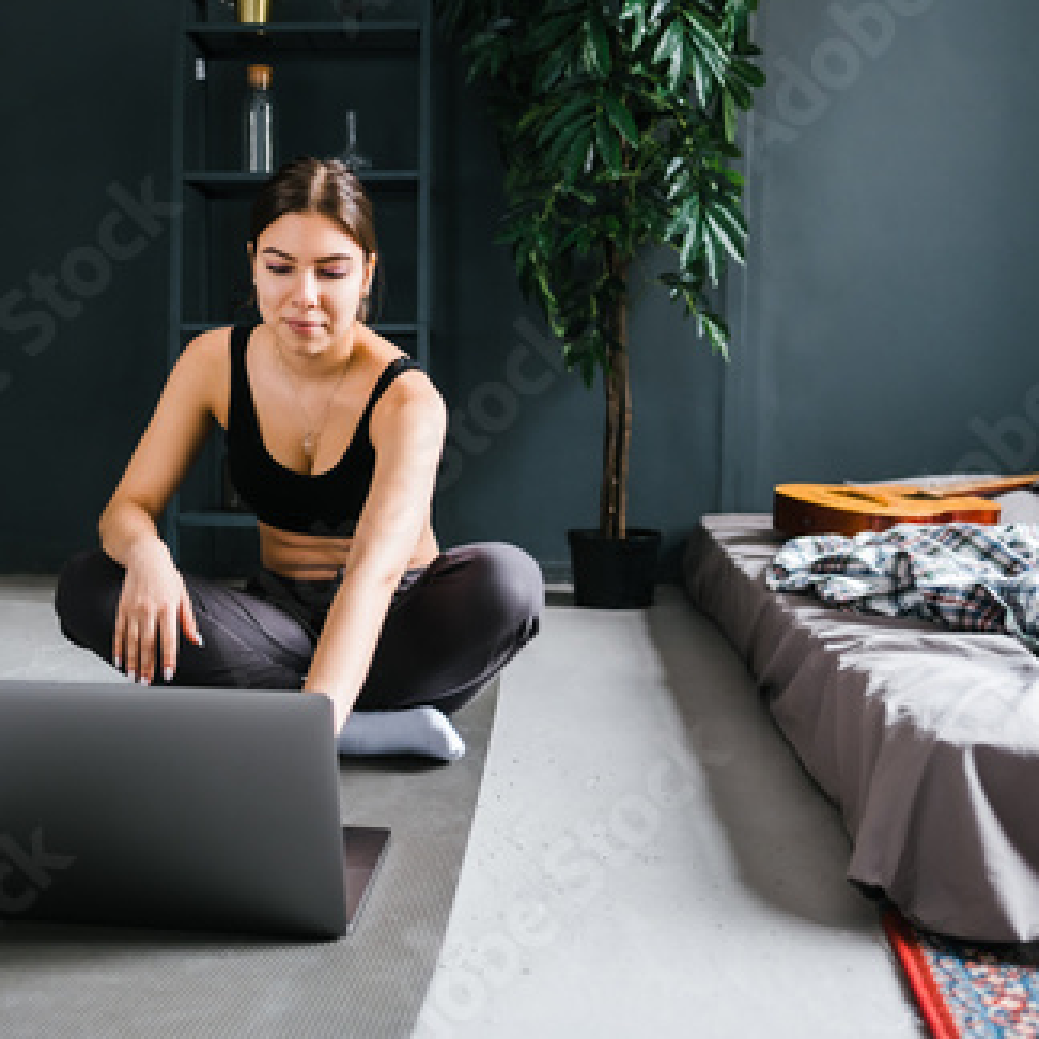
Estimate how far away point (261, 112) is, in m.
3.141
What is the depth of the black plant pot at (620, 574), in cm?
295.9
